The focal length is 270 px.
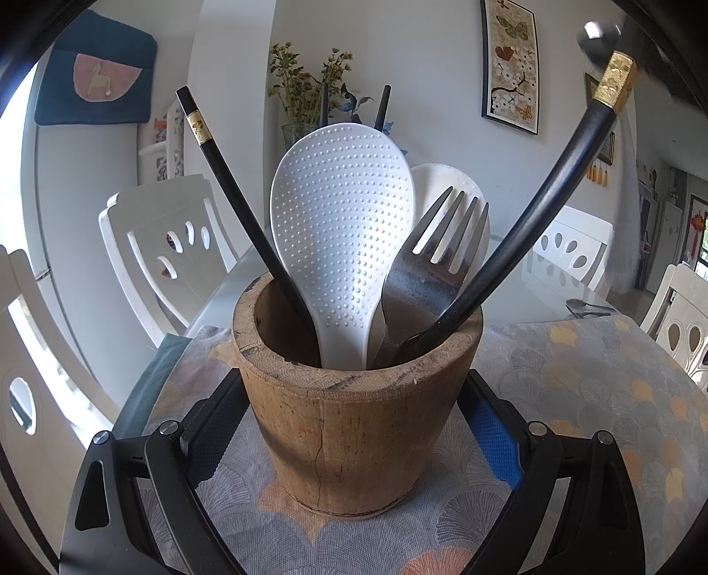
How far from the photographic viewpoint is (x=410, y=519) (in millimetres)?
113

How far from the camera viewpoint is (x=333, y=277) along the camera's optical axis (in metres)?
0.111

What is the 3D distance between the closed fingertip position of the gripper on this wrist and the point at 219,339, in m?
0.173

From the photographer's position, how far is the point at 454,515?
11.2cm

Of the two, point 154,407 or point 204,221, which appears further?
point 204,221

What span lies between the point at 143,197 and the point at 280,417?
1.413 ft

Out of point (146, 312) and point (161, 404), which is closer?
point (161, 404)

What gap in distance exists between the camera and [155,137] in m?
0.646

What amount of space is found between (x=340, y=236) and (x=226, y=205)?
2.220ft

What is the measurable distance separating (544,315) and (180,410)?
1.529ft

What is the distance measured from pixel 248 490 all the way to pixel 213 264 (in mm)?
505

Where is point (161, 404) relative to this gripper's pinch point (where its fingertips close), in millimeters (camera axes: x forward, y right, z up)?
(32, -148, -50)

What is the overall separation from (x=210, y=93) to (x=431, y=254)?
781 millimetres

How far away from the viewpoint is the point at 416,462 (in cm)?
9.4

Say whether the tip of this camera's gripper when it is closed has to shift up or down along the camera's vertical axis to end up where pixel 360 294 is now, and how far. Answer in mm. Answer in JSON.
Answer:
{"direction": "up", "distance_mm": 36}

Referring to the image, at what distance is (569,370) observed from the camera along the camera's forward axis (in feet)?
0.729

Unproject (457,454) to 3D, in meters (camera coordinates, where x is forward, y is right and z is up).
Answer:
(0.153, 0.072, -0.107)

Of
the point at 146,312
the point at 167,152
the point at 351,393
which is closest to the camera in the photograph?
the point at 351,393

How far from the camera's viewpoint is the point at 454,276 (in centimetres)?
8.1

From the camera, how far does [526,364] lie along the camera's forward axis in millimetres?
234

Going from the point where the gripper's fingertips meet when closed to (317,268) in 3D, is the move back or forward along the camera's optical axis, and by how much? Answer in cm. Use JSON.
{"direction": "back", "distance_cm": 1.9}

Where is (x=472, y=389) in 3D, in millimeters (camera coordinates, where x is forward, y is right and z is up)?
(90, 45, -34)

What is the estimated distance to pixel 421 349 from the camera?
8.3cm

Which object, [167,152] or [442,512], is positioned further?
[167,152]

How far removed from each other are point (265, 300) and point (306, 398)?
5.3 cm

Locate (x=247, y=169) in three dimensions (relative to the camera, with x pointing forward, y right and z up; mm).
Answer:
(616, -272, 332)

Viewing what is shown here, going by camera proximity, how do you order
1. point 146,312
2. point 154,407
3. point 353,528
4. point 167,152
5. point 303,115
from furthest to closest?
point 303,115
point 167,152
point 146,312
point 154,407
point 353,528
